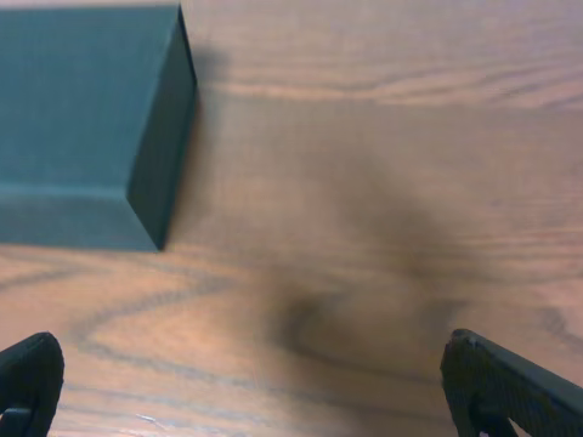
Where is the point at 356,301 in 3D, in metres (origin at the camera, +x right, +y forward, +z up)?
(0.043, 0.273, -0.056)

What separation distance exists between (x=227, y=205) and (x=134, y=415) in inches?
6.22

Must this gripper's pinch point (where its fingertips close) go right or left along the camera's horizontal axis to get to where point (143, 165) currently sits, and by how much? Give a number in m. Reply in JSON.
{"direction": "left", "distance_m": 0.083}

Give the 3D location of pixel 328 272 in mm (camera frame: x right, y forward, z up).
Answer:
(25, 283, -38)

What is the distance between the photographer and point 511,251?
0.295 metres

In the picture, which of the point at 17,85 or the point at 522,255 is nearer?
the point at 17,85

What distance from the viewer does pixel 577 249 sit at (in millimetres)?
297

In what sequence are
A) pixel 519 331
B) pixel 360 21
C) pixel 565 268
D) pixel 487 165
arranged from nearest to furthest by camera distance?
pixel 519 331 → pixel 565 268 → pixel 487 165 → pixel 360 21

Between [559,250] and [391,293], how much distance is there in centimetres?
12.4

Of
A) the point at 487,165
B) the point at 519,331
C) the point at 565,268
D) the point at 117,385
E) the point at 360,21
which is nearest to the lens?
the point at 117,385

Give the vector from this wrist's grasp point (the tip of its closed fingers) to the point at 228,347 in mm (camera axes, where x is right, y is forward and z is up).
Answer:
(-31, 159, -50)

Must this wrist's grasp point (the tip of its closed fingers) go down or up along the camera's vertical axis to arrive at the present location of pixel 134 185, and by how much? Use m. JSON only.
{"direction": "up", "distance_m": 0.054}

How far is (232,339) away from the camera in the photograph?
256mm

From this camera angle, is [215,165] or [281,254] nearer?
[281,254]

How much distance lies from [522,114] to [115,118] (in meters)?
0.334

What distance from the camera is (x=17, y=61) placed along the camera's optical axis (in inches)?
10.44

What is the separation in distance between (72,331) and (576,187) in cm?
38.5

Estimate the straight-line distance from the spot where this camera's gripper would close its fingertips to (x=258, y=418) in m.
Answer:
0.164

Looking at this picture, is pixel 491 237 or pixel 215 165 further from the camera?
pixel 215 165

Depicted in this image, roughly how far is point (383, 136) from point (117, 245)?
9.19 inches

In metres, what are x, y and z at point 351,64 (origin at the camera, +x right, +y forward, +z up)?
(0.057, 0.390, 0.150)

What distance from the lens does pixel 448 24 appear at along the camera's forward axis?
423mm

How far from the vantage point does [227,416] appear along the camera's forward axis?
234 millimetres

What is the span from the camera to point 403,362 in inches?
10.01

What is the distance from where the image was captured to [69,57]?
0.877 ft

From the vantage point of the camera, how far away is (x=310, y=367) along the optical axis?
0.250 m

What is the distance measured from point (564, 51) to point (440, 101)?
0.142 meters
